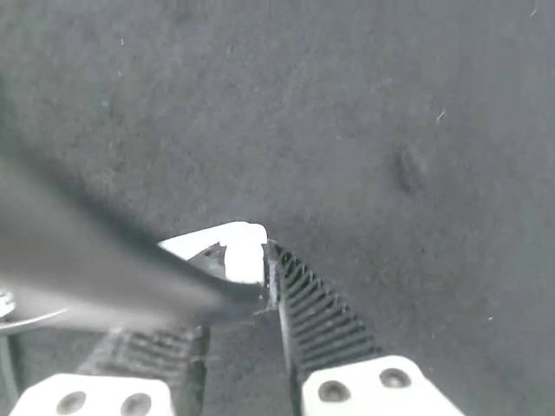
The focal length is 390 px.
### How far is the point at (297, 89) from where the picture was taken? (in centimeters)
17.4

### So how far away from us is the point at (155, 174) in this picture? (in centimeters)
16.2

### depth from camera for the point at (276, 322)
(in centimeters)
17.0

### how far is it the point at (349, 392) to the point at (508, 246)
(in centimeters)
15.6

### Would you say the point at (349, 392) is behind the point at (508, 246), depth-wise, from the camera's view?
nope

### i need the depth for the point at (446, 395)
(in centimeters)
18.5

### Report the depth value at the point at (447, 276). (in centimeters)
18.6

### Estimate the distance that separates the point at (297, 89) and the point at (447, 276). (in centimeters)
11.2

